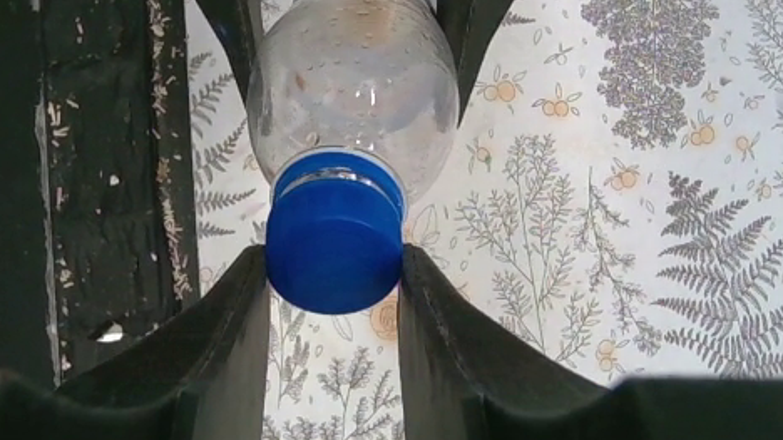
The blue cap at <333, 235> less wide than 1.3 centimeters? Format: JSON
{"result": false}
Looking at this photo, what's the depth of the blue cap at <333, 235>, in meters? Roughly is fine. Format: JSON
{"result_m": 0.13}
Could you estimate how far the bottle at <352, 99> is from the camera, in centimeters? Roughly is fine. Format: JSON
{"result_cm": 16}
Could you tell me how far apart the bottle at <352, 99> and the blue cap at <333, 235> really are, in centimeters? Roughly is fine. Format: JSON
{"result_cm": 4}
